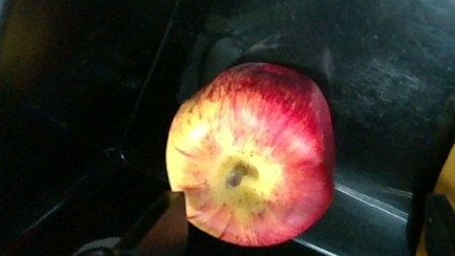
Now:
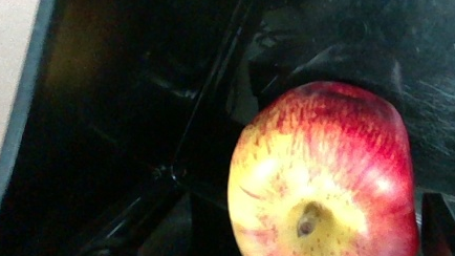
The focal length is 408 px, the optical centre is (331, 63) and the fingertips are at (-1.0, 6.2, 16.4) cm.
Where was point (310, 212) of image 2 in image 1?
[237, 168]
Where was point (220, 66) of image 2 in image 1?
[162, 54]
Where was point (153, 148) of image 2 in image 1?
[100, 129]
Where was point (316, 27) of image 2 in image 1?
[250, 18]
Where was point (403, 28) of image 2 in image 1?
[325, 17]
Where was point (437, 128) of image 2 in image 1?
[358, 104]
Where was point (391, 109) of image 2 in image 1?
[311, 84]
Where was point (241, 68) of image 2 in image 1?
[184, 57]
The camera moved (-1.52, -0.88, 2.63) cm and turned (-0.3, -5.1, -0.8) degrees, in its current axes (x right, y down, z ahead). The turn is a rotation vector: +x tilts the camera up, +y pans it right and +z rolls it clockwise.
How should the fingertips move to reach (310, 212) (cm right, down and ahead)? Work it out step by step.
In image 1: (237, 168)
Lens distortion: small
With the camera's turn undone = (237, 168) rotated by (0.3, 5.1, 0.8) degrees = (273, 163)
Parallax in y = 163 − 212 = -49 px
Pixels from centre = 163 − 63 = 100 px
Depth = (focal length × move down − pixels from centre × move ahead) / parallax = (408 × (-0.88) − 100 × 2.63) / (-49) = (-359.04 − 263) / (-49) = -622.04 / (-49) = 12.7 cm
Right of the camera = (x − centre x) × depth / focal length = (310 − 331) × 12.7 / 408 = -0.7 cm
Down from the camera = (y − centre y) × depth / focal length = (212 − 63) × 12.7 / 408 = 4.6 cm
Offset = (right, down, depth) − fingertips = (-0.7, 4.6, 12.7) − (-1.0, 6.2, 16.4) = (0.3, -1.6, -3.7) cm
Between the fingers? no
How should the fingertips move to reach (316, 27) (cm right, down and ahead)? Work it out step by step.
In image 1: (250, 18)
Lens distortion: small
With the camera's turn undone = (250, 18) rotated by (0.3, 5.1, 0.8) degrees = (288, 16)
Parallax in x = 288 − 316 = -28 px
Pixels from centre = 288 − 331 = -43 px
Depth = (focal length × move right − pixels from centre × move ahead) / parallax = (408 × (-1.52) − (-43) × 2.63) / (-28) = (-620.16 − (-113.09)) / (-28) = -507.07 / (-28) = 18.1 cm
Right of the camera = (x − centre x) × depth / focal length = (316 − 331) × 18.1 / 408 = -0.7 cm
Down from the camera = (y − centre y) × depth / focal length = (27 − 63) × 18.1 / 408 = -1.6 cm
Offset = (right, down, depth) − fingertips = (-0.7, -1.6, 18.1) − (-1.0, 6.2, 16.4) = (0.3, -7.8, 1.7) cm
Between the fingers? no
